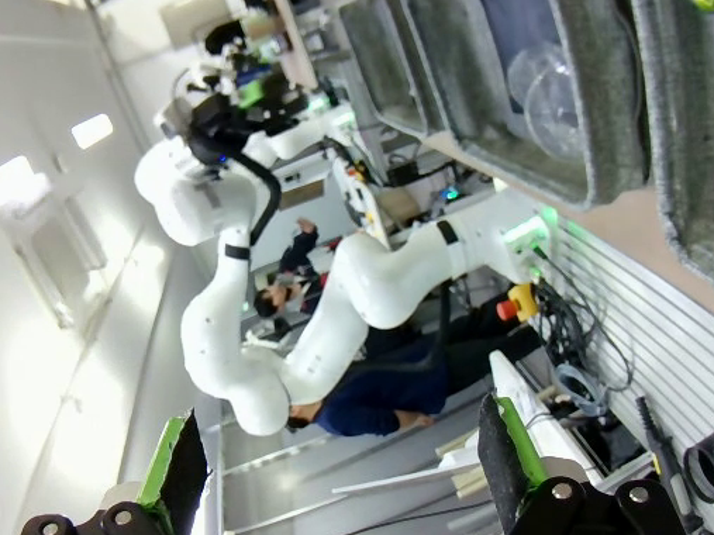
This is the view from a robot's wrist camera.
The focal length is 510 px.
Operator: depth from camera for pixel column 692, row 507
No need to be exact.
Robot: About 26 in
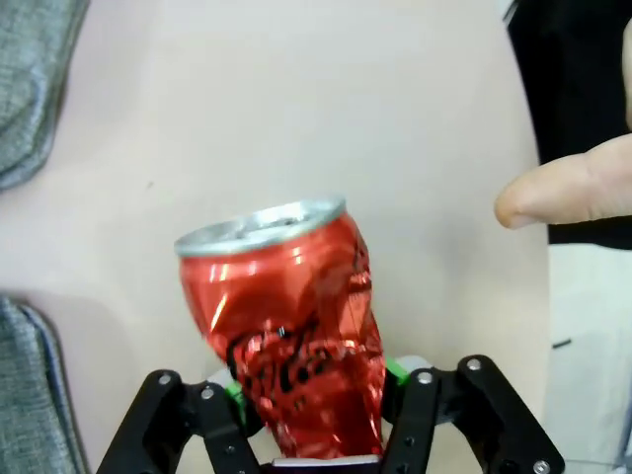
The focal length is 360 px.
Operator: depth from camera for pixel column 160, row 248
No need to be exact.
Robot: About 7 in
